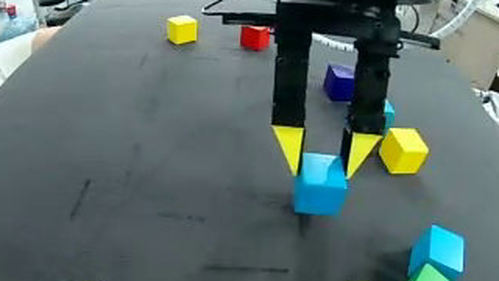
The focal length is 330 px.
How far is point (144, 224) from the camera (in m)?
0.221
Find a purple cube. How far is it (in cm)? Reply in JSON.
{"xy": [337, 75], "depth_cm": 32.0}
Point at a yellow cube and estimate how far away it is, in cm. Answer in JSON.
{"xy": [403, 149], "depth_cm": 24.7}
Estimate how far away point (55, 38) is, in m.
0.440
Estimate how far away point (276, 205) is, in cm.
23.9
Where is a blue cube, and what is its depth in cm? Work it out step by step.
Location: (320, 184)
Edges: (317, 215), (324, 154)
Apparent size = √((324 - 317)² + (215 - 154)²) = 61 px
Real size ≈ 4.1 cm
Depth = focal length · real size / apparent size = 330 · 4.1 / 61 = 22.2 cm
